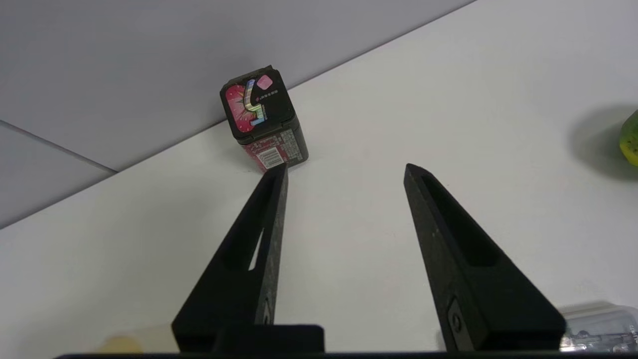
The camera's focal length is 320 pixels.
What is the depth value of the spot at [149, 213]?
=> about 280 mm
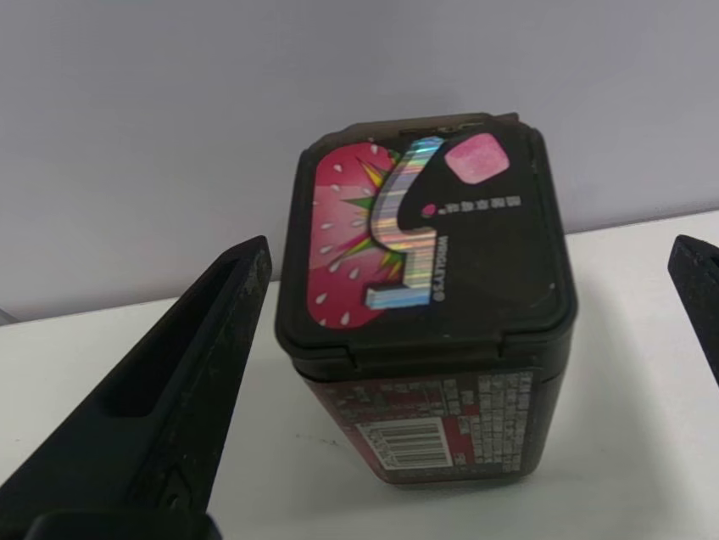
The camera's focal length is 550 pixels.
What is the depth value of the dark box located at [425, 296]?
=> about 75 mm
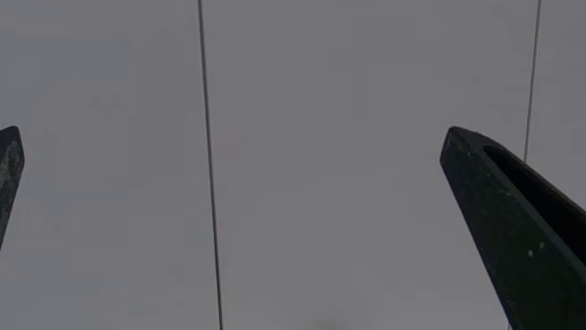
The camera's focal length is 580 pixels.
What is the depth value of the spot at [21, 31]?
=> about 509 mm
